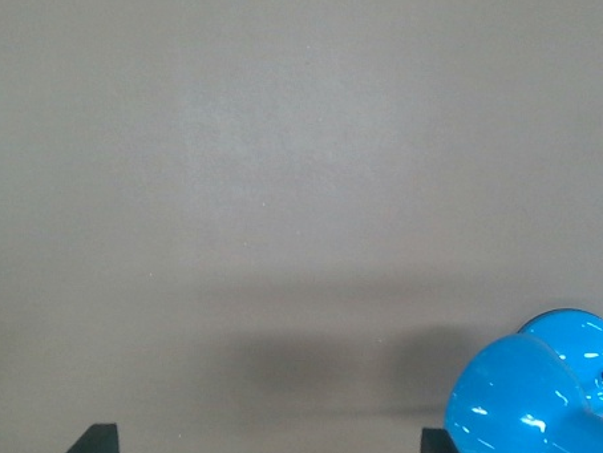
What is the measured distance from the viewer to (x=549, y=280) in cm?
57.7

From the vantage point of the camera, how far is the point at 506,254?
57.5cm

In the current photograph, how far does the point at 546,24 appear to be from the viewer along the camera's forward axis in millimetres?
559

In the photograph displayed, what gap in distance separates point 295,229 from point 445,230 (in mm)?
168

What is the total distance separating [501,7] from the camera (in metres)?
0.558

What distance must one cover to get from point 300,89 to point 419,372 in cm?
34.5

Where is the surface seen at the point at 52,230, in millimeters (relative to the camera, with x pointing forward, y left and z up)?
(573, 277, -5)

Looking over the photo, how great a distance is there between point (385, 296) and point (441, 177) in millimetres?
147

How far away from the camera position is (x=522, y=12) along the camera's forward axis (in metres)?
0.558

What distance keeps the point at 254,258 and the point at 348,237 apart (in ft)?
0.353

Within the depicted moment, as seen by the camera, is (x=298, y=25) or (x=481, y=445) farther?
(x=298, y=25)

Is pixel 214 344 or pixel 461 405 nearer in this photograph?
pixel 461 405

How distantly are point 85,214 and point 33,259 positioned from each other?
7.9cm

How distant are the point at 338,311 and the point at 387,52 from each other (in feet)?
0.947

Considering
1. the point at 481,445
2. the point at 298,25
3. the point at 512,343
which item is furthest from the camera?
the point at 298,25

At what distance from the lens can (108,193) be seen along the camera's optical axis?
57.0cm

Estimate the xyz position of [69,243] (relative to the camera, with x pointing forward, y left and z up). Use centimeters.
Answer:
(57.4, 25.8, -2.0)

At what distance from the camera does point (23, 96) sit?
56.4 centimetres

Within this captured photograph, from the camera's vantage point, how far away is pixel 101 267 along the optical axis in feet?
1.888

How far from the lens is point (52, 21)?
0.560m

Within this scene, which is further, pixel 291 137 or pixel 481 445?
pixel 291 137

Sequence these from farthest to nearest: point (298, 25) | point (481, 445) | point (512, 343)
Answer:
point (298, 25) → point (512, 343) → point (481, 445)

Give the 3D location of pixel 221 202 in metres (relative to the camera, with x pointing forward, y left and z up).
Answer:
(0.571, 0.089, 0.026)
